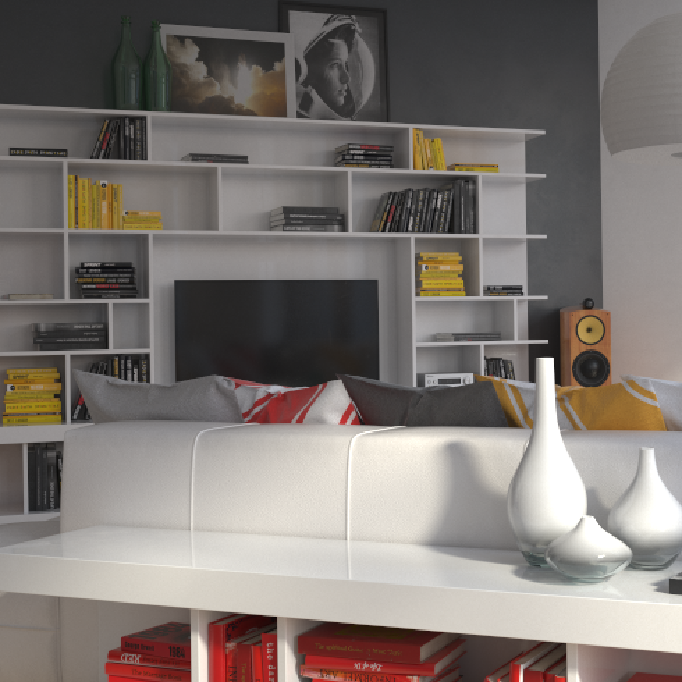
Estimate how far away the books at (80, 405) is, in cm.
626.5
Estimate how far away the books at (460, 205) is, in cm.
705.1
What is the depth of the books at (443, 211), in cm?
697.4
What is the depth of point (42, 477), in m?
6.026
